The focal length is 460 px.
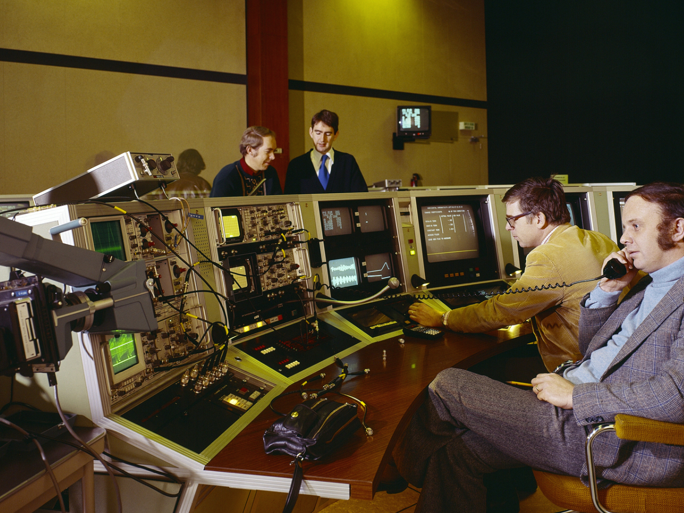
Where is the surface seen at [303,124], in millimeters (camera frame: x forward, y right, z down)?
(5227, -437, -1504)

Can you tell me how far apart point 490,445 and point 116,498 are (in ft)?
3.57

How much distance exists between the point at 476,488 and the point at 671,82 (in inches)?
196

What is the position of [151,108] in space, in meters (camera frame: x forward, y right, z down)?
(4.31, -1.78, -1.38)

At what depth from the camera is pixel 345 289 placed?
2.17m

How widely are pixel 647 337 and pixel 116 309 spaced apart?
1436 mm

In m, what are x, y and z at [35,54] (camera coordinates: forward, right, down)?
(3.82, -2.52, -1.66)

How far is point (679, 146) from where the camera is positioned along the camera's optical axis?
456cm

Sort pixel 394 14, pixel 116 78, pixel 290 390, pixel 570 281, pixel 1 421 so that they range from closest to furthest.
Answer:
pixel 1 421 < pixel 290 390 < pixel 570 281 < pixel 116 78 < pixel 394 14

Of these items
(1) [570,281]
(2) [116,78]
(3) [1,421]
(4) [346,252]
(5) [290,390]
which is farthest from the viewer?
(2) [116,78]

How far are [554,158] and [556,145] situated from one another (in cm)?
16

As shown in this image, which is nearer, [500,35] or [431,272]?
[431,272]

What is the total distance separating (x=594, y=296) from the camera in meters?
1.64

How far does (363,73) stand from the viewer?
5.64 m

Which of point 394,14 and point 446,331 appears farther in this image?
point 394,14

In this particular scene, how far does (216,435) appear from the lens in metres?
1.15

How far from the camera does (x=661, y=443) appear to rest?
116 cm

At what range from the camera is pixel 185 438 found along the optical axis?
1.12 meters

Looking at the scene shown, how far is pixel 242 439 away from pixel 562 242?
4.89 feet

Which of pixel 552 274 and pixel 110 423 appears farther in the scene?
pixel 552 274

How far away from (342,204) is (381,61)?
13.8 ft

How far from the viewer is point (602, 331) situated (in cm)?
155

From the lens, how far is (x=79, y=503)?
1138mm
